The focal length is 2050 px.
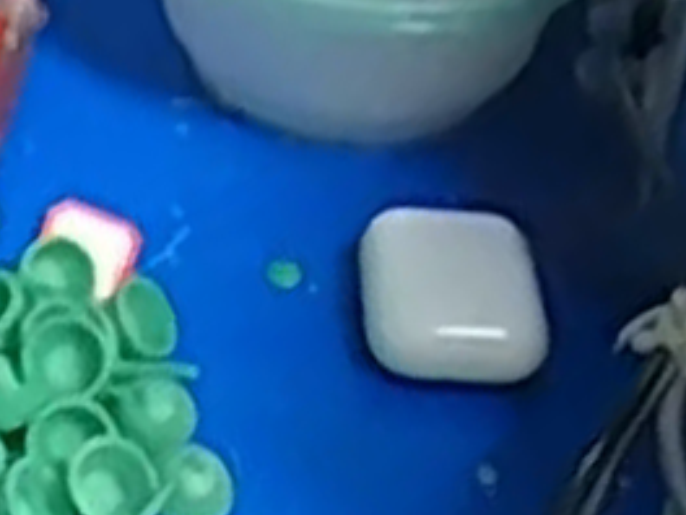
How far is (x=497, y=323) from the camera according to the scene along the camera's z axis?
0.497m

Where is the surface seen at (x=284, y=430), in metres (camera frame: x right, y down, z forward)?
(-0.013, 0.039, 0.472)

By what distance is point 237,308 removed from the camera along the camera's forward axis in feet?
1.646

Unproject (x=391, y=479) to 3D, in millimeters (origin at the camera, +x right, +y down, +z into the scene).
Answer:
(11, 50, 471)

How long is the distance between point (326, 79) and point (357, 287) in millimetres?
75

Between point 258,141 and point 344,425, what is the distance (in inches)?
4.38

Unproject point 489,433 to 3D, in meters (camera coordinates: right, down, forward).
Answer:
(0.034, 0.041, 0.485)

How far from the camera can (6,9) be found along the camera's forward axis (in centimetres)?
56.1

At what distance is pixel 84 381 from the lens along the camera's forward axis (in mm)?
464

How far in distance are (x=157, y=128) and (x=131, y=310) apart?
0.088 meters

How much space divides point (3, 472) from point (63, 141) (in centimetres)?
13.4

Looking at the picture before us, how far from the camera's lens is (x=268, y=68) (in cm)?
56.4

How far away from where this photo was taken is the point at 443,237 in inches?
19.94

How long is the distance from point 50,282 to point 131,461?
0.206 feet

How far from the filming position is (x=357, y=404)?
487 mm

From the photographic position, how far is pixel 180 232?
1.723 feet

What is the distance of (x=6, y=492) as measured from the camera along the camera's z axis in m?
0.437

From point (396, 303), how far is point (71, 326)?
0.083 m
